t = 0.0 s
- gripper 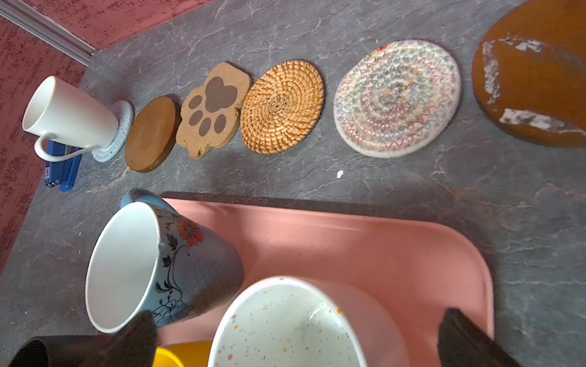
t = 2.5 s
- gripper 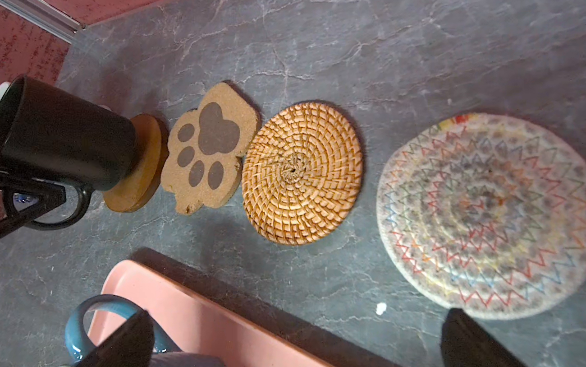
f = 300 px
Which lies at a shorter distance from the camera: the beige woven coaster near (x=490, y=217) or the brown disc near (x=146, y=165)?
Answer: The beige woven coaster.
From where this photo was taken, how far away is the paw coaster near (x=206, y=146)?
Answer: About 0.294 m.
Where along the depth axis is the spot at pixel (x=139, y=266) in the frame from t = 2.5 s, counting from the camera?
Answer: About 0.300 m.
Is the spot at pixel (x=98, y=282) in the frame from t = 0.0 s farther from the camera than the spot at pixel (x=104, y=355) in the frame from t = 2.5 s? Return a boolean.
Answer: True
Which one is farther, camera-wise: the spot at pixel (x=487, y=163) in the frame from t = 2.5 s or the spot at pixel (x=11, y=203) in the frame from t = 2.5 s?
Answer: The spot at pixel (x=11, y=203) in the frame from t = 2.5 s.
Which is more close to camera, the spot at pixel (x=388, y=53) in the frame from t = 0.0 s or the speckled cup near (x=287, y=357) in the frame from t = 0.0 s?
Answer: The speckled cup near (x=287, y=357) in the frame from t = 0.0 s.
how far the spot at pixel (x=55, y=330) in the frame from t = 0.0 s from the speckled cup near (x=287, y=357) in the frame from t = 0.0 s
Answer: About 0.389 m.
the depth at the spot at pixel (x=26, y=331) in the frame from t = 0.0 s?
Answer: About 0.470 m.
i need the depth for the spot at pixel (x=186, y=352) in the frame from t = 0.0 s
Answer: About 0.183 m.
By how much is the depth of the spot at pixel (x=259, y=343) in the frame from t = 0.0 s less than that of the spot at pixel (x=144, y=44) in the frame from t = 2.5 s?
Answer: 0.227 m.
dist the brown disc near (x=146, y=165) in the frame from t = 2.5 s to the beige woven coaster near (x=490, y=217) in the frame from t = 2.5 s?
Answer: About 0.316 m.
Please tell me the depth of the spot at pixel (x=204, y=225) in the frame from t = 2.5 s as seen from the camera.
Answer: About 0.283 m.
